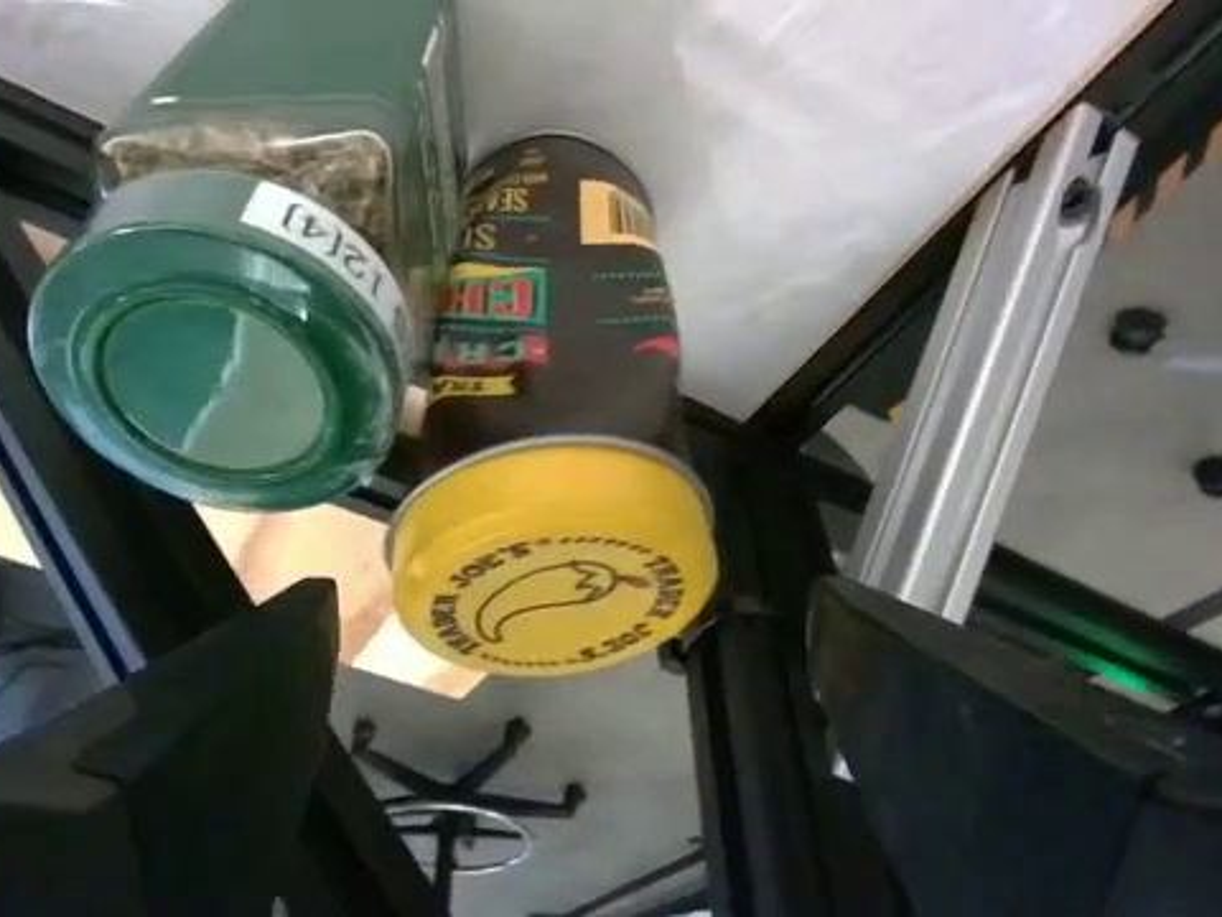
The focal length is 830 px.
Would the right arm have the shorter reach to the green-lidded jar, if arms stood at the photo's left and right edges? no
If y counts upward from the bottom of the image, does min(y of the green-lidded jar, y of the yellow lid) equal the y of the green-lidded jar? no
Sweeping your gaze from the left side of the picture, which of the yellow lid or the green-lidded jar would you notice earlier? the green-lidded jar
